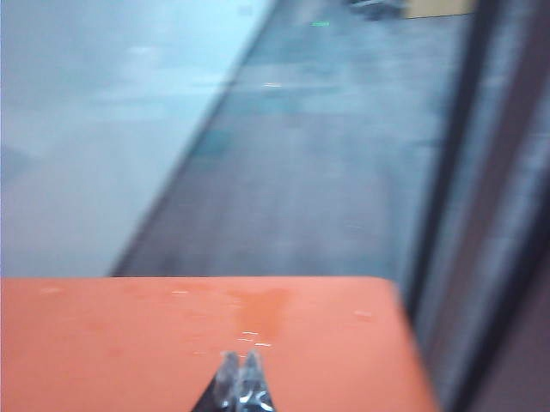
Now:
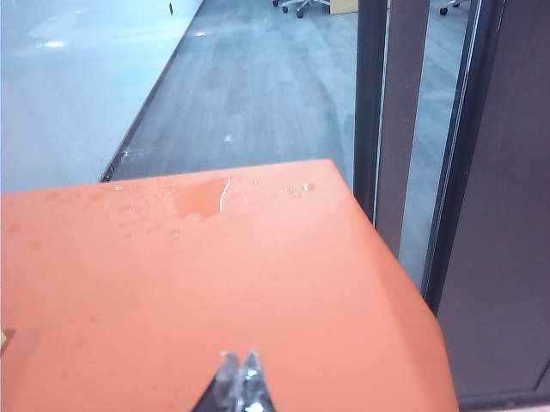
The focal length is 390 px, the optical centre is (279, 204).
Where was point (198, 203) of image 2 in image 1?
[262, 319]
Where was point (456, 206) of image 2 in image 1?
[511, 328]
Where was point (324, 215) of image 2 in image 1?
[380, 358]
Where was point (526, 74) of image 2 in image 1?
out of view
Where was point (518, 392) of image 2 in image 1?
out of view
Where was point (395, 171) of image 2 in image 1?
[453, 296]
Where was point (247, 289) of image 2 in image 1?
out of view
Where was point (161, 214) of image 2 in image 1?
[227, 327]
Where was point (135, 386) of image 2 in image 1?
out of view
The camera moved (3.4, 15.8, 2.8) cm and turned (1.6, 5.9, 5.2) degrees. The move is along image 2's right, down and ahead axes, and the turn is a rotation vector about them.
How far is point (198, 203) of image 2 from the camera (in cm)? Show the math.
Same point in image 1: (262, 319)
Lens distortion: small
Without the rotation = (262, 319) rotated by (-1.6, -5.9, -5.2) degrees = (232, 335)
Disparity in y = 335 - 203 = 132 px
Pixels from centre = 335 - 204 = 131 px
Depth = (focal length * move down - pixels from centre * move ahead) / disparity = (390 * 15.8 - 131 * 2.8) / 132 = (6162 - 366.8) / 132 = 5795.2 / 132 = 43.9 cm
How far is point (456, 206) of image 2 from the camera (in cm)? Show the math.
Same point in image 1: (511, 328)
Lens distortion: small
Without the rotation = (511, 328) rotated by (-1.6, -5.9, -5.2) degrees = (471, 314)
Disparity in y = 314 - 206 = 108 px
Pixels from centre = 314 - 204 = 110 px
Depth = (focal length * move down - pixels from centre * move ahead) / disparity = (390 * 15.8 - 110 * 2.8) / 108 = (6162 - 308) / 108 = 5854 / 108 = 54.2 cm
